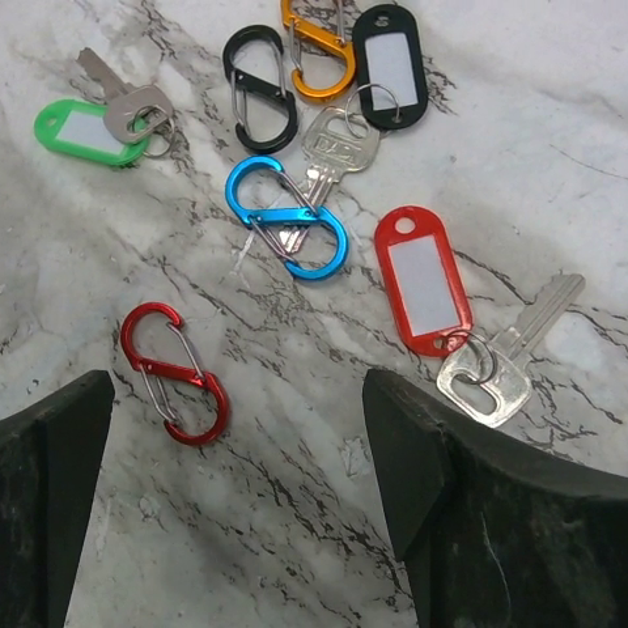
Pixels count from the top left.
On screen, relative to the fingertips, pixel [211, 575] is lower.
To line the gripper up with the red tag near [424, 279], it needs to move 6 cm to the right.
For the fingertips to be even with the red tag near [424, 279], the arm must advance 3 cm.
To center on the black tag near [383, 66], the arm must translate right.
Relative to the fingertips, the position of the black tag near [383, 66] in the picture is higher.
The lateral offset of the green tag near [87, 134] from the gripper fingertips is 6 cm to the left.
